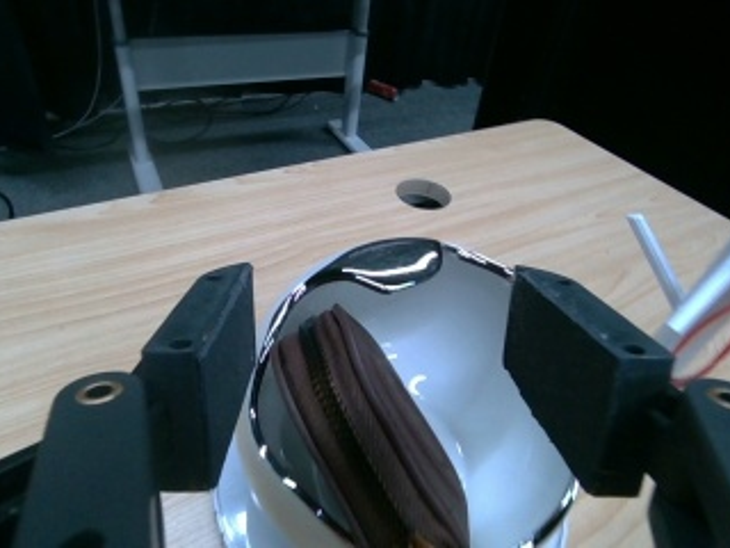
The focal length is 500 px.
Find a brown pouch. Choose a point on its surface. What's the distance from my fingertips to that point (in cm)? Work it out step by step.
Where the fingertips would meet: pixel (378, 302), depth ~ 11.2 cm
Brown pouch: pixel (384, 464), depth ~ 12.9 cm
Forward = object depth - fingertip depth = 12.9 - 11.2 = 1.7 cm
Right of the fingertips ~ 0.3 cm
Down from the fingertips ~ 4.3 cm
Total distance = sqrt(forward**2 + right**2 + down**2) = sqrt(1.7**2 + 0.3**2 + 4.3**2) = 4.6 cm
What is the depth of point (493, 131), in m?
0.560
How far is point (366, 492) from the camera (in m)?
0.130
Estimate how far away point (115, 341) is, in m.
0.293
